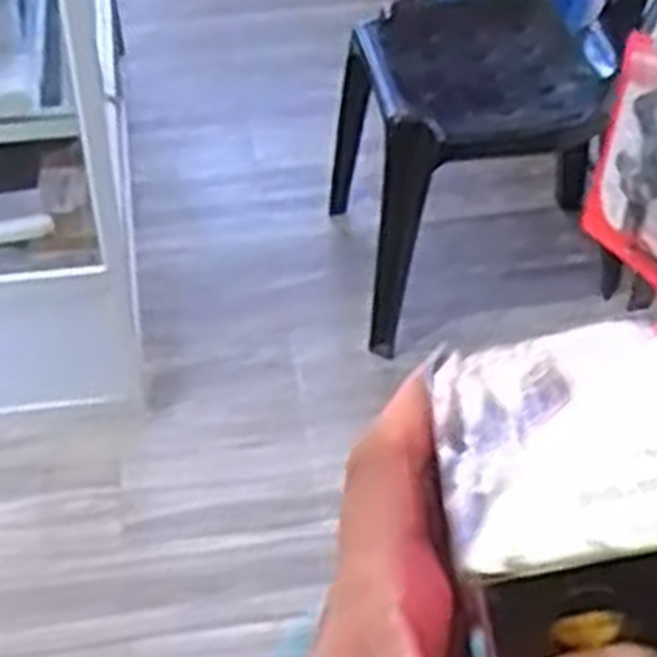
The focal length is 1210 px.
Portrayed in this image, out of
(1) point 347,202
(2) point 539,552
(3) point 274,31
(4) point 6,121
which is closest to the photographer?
(2) point 539,552

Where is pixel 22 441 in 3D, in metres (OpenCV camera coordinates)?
(-0.464, 0.172, 1.823)

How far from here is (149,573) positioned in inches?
64.97

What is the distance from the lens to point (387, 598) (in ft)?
0.945

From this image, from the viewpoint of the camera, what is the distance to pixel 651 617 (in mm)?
233

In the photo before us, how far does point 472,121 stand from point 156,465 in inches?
27.01

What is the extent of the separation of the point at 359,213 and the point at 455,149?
49.2 centimetres

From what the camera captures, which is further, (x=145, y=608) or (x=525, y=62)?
(x=525, y=62)

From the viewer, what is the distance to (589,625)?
0.236 metres

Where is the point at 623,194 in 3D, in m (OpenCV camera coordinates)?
(0.191, -0.087, 0.799)

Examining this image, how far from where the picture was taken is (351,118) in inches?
81.95

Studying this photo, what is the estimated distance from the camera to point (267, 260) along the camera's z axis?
7.013ft

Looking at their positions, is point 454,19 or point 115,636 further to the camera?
point 454,19

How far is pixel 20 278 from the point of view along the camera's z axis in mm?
1652

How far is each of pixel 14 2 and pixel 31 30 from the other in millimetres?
44

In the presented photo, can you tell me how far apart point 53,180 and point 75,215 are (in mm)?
69

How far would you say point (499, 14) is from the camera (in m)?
1.873

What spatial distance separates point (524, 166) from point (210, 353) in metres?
0.668

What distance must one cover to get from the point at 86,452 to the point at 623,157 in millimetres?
1216

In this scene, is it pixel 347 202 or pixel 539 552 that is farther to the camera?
pixel 347 202

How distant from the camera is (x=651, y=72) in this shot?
74.8 cm

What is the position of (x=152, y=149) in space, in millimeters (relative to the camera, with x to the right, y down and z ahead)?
(-332, -337, 2291)

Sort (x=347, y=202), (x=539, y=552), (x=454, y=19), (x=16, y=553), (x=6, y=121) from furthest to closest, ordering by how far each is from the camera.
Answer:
(x=347, y=202) > (x=454, y=19) > (x=16, y=553) > (x=6, y=121) > (x=539, y=552)
